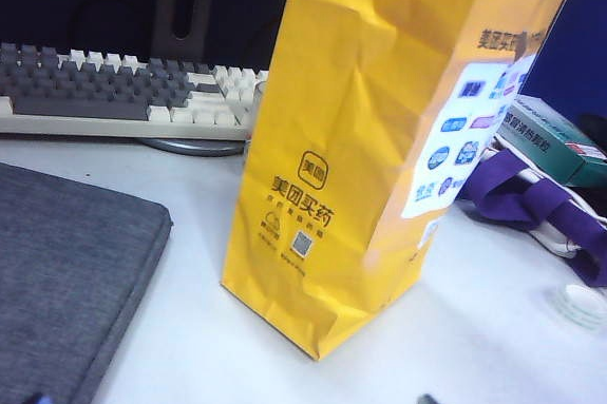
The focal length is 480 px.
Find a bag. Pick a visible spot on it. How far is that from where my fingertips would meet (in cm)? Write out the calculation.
Where the fingertips would meet: pixel (231, 401), depth ≈ 9.5 cm
Bag: pixel (375, 145), depth ≈ 23.5 cm
Forward = object depth - fingertip depth = 23.5 - 9.5 = 14.0 cm
Right of the fingertips ≈ 5.7 cm
Down from the fingertips ≈ -6.9 cm
Straight-line distance = √(forward² + right² + down²) = √(14.0² + 5.7² + (-6.9)²) = 16.6 cm
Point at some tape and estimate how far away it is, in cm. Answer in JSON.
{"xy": [581, 304], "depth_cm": 42.9}
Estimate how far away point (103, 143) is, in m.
0.49
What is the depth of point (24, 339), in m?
0.25
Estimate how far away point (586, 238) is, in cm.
48.6
